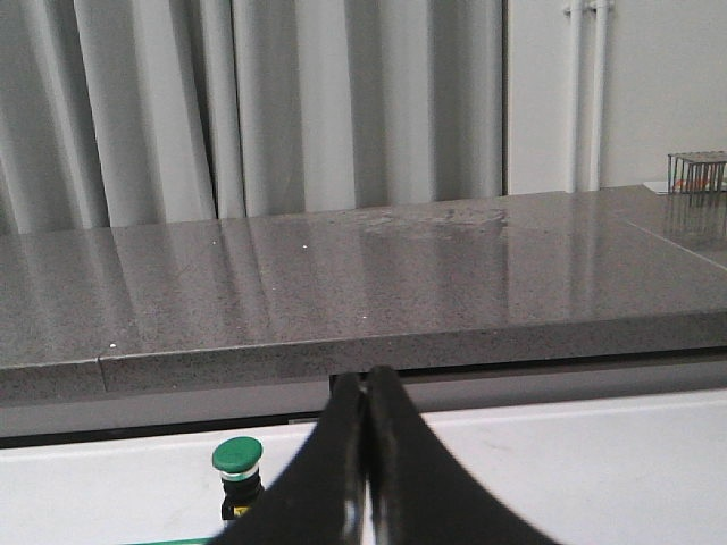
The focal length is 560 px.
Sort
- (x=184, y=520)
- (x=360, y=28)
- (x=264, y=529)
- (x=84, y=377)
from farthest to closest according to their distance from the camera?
1. (x=360, y=28)
2. (x=84, y=377)
3. (x=184, y=520)
4. (x=264, y=529)

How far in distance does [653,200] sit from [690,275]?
1.375 feet

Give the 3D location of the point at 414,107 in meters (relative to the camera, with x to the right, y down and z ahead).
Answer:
(0.107, -0.301, 1.109)

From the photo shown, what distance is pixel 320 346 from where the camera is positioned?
1.834 ft

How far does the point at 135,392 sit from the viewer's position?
573 mm

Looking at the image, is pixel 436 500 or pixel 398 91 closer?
pixel 436 500

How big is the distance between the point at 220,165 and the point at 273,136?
0.12m

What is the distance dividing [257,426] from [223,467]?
0.19 meters

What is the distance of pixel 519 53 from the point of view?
106.8 cm

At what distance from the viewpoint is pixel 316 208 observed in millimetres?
1181

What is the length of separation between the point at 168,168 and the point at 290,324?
656 mm

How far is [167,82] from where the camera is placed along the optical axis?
1.07 meters

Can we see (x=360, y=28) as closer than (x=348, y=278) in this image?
No

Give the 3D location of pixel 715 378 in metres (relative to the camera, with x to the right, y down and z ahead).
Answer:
(0.374, 0.126, 0.594)

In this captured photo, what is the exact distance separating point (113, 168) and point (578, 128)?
0.93m

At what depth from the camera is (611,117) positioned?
3.619 feet

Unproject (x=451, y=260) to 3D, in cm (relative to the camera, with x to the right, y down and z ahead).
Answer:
(12.7, 0.2, 77.6)

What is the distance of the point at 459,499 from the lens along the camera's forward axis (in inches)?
2.71

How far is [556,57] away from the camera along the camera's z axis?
42.03 inches

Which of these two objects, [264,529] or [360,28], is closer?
[264,529]

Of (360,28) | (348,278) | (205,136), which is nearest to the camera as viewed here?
(348,278)

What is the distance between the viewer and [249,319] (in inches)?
24.61

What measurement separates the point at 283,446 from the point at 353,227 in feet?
1.67
